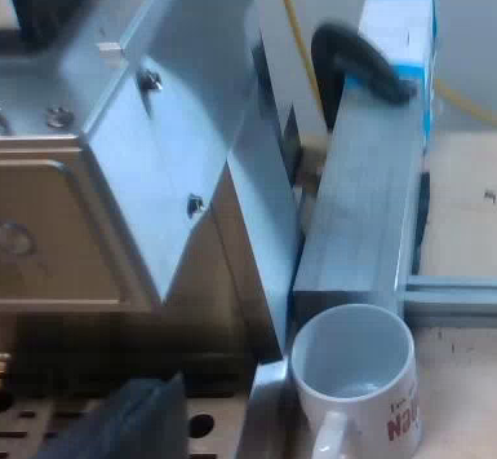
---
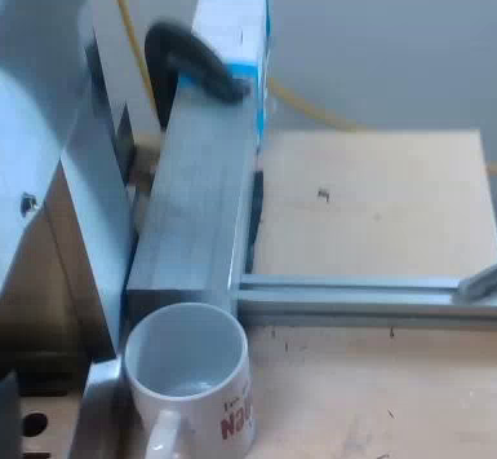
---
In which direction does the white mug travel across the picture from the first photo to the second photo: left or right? Left.
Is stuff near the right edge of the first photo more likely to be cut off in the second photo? No.
